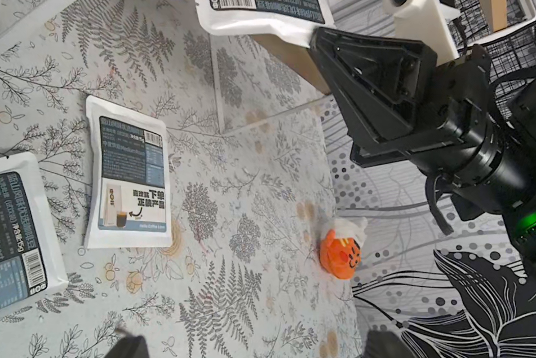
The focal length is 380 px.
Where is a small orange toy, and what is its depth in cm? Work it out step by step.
Location: (340, 252)
Edges: (320, 245), (357, 264)
Size in pixels = sqrt((357 - 320)^2 + (264 - 245)^2) = 42 px
True size: about 7.0 cm
Distance = focal length * true size / size in pixels = 380 * 7.0 / 42 = 63.3 cm
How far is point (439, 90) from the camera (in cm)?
24.1
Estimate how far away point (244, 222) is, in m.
0.502
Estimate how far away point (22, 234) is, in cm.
25.8
